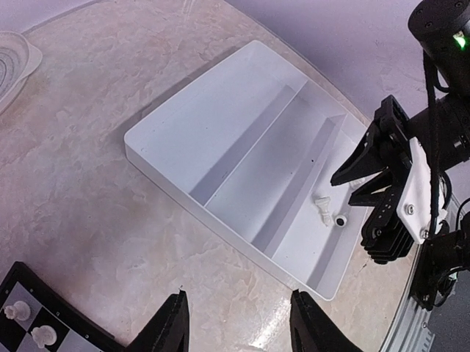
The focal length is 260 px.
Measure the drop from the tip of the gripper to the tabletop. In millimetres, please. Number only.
152
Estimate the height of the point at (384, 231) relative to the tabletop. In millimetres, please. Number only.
142
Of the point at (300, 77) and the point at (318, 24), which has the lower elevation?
point at (300, 77)
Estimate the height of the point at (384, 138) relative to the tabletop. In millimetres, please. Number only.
145
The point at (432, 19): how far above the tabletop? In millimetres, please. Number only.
239
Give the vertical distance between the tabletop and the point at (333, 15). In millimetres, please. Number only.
84
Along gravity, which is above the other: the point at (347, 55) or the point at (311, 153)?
point at (347, 55)
